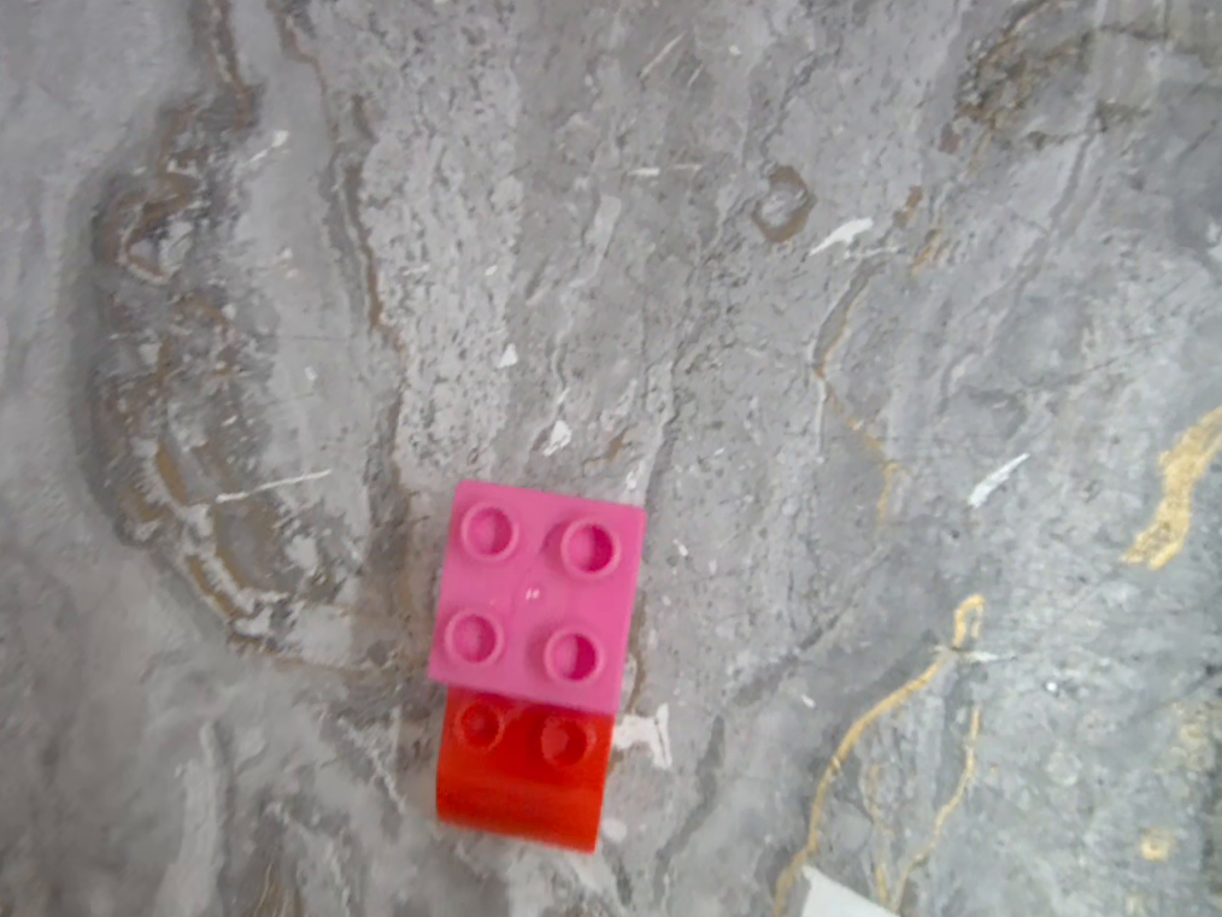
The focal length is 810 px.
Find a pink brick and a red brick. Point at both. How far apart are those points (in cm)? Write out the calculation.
Pink brick: pixel (535, 586), depth ≈ 12.8 cm
Red brick: pixel (524, 782), depth ≈ 14.2 cm
Difference in the image plane ≈ 3.3 cm
Depth difference = 14.2 − 12.8 = 1.4 cm
Distance = √(difference in the image plane² + depth difference²) = √(3.3² + 1.4²) = 3.6 cm
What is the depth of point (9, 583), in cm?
18.0
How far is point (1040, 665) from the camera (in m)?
0.15
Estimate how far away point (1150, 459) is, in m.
0.15
